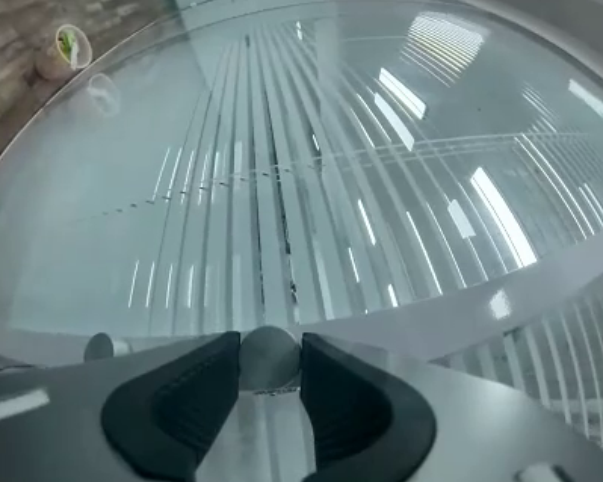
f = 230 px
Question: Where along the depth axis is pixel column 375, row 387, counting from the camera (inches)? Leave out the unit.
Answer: 2.4

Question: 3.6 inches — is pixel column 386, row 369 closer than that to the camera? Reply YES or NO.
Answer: YES

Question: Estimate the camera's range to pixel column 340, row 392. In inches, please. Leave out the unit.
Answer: 2.9

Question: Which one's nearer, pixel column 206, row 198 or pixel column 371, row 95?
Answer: pixel column 206, row 198

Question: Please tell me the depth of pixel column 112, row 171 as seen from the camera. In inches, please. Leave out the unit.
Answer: 10.5

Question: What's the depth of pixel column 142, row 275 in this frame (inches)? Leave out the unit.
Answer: 7.2

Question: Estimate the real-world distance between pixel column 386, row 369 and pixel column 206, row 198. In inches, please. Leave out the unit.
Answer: 8.4

